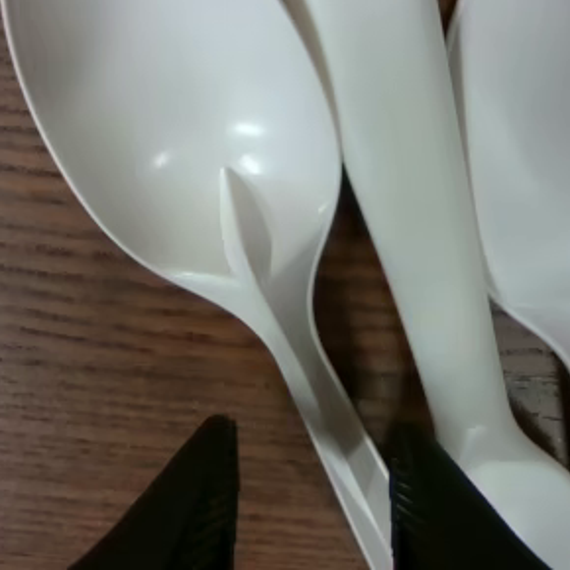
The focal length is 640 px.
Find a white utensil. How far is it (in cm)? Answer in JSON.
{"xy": [181, 109], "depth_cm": 8.6}
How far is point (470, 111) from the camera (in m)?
0.090
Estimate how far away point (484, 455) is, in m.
0.102
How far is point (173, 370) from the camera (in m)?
0.106
